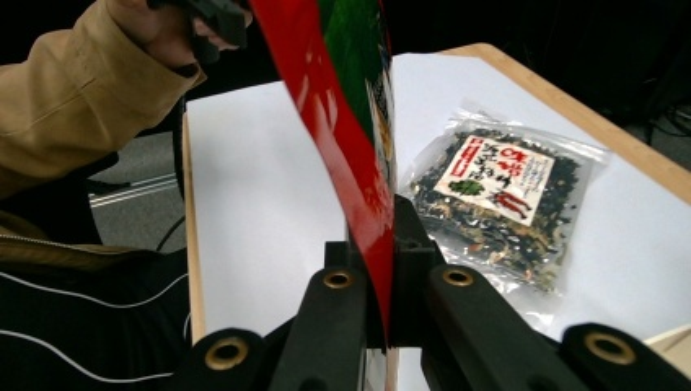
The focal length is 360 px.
Weighing the surface at (x=447, y=54) against the surface at (x=79, y=351) for camera distance, the nearer is the surface at (x=79, y=351).
The estimated distance from the surface at (x=92, y=263) to the surface at (x=18, y=189) is 11.4 centimetres.
In camera coordinates, the surface at (x=92, y=263) has a depth of 40.2 centimetres.
For the surface at (x=621, y=119) versus the surface at (x=162, y=26), the deeper object is the surface at (x=621, y=119).
